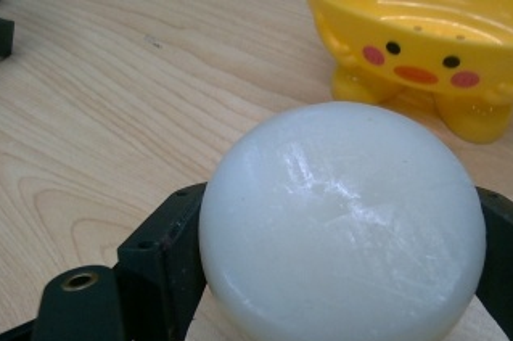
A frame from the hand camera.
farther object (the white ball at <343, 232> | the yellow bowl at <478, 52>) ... yellow bowl
